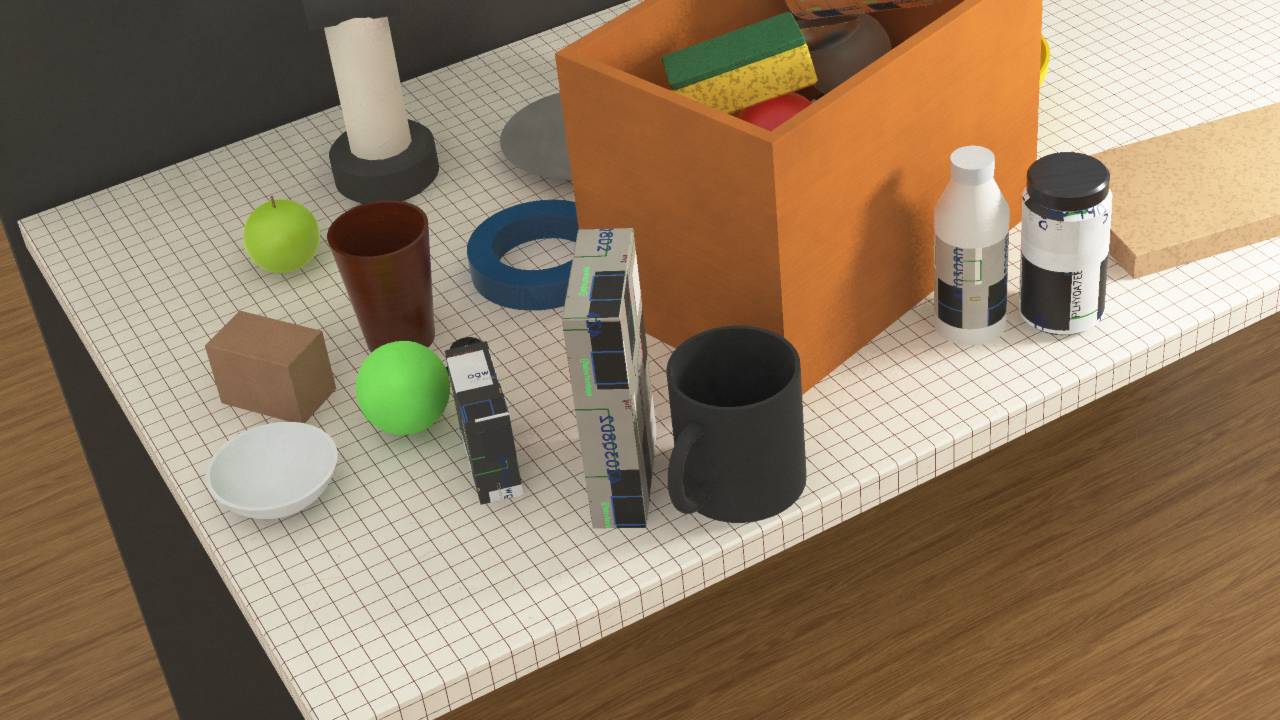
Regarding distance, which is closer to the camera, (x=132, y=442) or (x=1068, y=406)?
(x=1068, y=406)

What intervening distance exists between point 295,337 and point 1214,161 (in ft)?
2.37

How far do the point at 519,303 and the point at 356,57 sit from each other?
0.25m

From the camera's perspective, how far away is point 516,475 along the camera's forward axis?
1335 mm

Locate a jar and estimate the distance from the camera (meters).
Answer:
(1065,243), 1.370 meters

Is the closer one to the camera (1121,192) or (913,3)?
(913,3)

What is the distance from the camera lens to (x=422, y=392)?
4.493ft

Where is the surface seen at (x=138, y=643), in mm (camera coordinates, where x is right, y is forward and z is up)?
(-583, 2289, -330)

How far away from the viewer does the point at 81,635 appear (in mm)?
2309

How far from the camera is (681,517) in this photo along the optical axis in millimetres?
1315

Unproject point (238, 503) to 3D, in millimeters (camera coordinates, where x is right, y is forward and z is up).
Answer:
(-277, 1357, -99)

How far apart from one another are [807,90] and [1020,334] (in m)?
0.29

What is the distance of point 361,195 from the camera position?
5.379 feet

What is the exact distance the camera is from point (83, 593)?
2.36 m

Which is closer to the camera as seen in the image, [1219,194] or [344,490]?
[344,490]

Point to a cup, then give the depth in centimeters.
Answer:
(390, 279), 142.3 centimeters

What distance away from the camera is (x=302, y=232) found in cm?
155.2

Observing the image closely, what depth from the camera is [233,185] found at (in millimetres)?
1692

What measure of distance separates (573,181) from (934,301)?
0.28 metres
